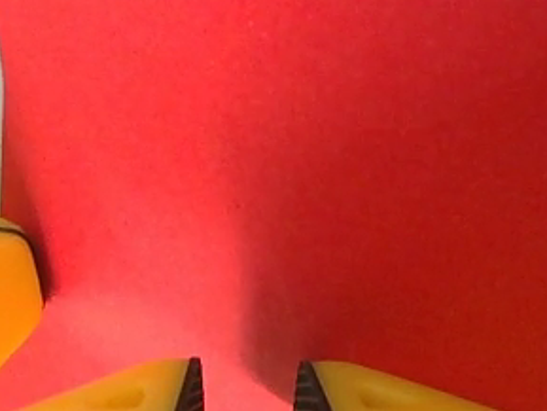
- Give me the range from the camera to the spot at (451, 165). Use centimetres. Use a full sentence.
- Relative to the camera, the spot at (451, 165) sits at a depth of 7.3 cm.
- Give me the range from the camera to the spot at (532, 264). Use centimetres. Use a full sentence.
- Relative to the camera, the spot at (532, 264) sits at a depth of 7.2 cm.
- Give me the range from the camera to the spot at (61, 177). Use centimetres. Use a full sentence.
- Relative to the camera, the spot at (61, 177) sits at a depth of 11.2 cm.
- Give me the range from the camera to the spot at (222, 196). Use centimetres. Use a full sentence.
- Relative to the camera, the spot at (222, 196) sits at a depth of 9.4 cm.
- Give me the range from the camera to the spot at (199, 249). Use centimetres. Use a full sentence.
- Relative to the camera, the spot at (199, 249) sits at a depth of 10.0 cm.
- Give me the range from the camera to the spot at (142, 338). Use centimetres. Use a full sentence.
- Relative to the camera, the spot at (142, 338) sits at a depth of 11.5 cm.
